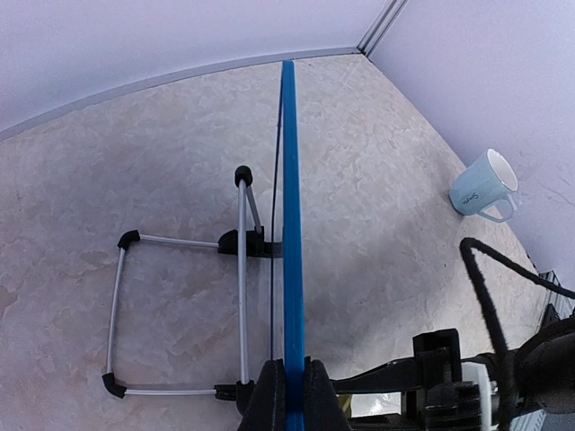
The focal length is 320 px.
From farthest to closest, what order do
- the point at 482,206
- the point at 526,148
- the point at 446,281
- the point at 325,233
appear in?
the point at 526,148, the point at 482,206, the point at 446,281, the point at 325,233

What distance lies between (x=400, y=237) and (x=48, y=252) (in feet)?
1.412

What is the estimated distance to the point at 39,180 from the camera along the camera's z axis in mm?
273

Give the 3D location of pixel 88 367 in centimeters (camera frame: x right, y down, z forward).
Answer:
(-17.5, 13.3, 21.8)

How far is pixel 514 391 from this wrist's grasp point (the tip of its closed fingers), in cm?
17.7

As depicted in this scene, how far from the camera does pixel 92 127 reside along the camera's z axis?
0.327 meters

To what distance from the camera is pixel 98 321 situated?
0.241 m

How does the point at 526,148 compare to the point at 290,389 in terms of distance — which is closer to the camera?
the point at 290,389

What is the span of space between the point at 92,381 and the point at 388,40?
33.83 inches

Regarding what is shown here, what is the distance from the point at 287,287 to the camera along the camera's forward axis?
95mm

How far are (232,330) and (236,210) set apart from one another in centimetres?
13.2

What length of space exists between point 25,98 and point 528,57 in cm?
85.5

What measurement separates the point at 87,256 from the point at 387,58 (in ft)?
2.524

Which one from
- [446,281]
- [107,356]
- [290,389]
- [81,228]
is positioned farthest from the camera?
[446,281]

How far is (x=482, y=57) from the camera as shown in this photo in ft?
1.747

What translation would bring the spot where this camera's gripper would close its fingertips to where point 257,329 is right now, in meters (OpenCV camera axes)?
(-0.031, 0.060, 0.202)

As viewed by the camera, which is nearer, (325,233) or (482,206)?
(325,233)

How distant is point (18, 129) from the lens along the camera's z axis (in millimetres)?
291

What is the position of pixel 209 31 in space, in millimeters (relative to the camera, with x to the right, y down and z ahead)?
(-120, -282, 420)

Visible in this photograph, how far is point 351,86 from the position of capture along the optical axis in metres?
0.573

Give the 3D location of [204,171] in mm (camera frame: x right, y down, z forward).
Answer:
(-98, -51, 358)

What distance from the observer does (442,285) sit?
416mm

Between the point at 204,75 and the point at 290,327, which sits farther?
the point at 204,75

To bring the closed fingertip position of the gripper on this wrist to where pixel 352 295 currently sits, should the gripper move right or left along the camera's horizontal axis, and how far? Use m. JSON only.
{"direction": "right", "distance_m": 0.073}

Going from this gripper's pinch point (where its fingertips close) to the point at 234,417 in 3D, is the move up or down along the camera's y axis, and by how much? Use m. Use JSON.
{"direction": "down", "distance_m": 0.132}

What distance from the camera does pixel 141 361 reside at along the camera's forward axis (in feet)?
0.790

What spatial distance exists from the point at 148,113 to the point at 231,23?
20.4 cm
